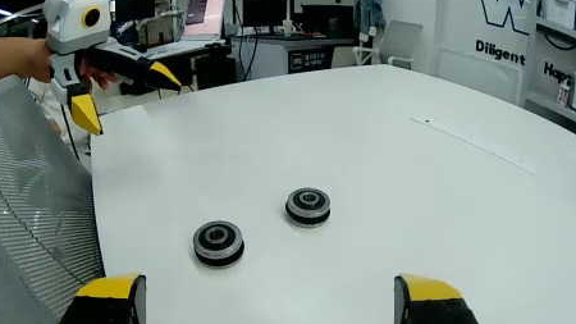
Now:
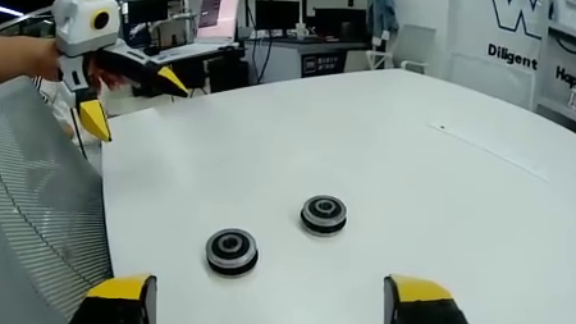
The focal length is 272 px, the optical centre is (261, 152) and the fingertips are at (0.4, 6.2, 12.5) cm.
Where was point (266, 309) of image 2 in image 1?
[255, 300]
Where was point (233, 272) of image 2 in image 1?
[219, 263]
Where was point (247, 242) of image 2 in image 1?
[233, 234]
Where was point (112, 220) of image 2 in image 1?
[100, 217]
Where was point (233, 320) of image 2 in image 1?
[221, 311]
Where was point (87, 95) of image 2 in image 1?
[79, 89]
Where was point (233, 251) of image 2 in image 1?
[219, 243]
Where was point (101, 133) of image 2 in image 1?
[93, 127]
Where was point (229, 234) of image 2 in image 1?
[216, 226]
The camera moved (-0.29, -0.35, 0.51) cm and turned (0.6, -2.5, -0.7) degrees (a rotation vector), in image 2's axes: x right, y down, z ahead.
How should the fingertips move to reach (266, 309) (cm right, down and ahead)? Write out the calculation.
Same point in image 1: (255, 300)
Lens distortion: too large to triangulate
Estimated depth ≈ 17.5 cm
Right of the camera ≈ 0.4 cm
Down from the camera ≈ 11.4 cm
From the fingertips = (right, down, depth) − fingertips = (0.4, 11.4, 17.5) − (0.4, 6.2, 12.5) = (0.0, 5.2, 5.0) cm
Would the fingertips close on that exact spot? no
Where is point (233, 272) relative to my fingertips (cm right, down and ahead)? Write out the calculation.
Same point in image 1: (219, 263)
Lens distortion: small
Without the rotation = (219, 263) rotated by (-0.6, 2.5, 0.7) degrees = (230, 265)
Parallax in y = 265 − 272 = -7 px, too small to triangulate
Estimated depth ≈ 19.8 cm
Right of the camera ≈ -2.2 cm
Down from the camera ≈ 9.4 cm
From the fingertips = (right, down, depth) − fingertips = (-2.2, 9.4, 19.8) − (0.4, 6.2, 12.5) = (-2.6, 3.2, 7.3) cm
Would the fingertips close on that exact spot? no
